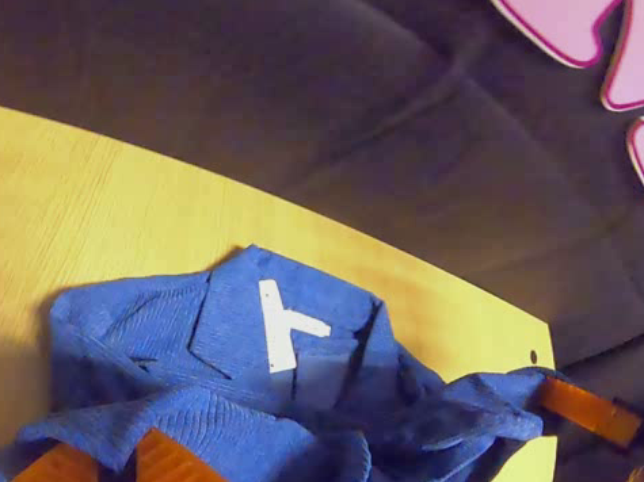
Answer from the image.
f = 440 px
viewer distance to the spot at pixel (128, 340): 11.7in
the spot at pixel (366, 92) depth from viewpoint: 12.4in
distance between the spot at pixel (128, 340) and the spot at pixel (10, 196): 7.3in
the spot at pixel (67, 373) range from camera: 9.8in
the spot at pixel (82, 378) depth estimate: 9.9in
measured depth of the spot at pixel (12, 370): 9.5in
Euclidean the spot at pixel (82, 378)–the spot at pixel (380, 90): 12.7in
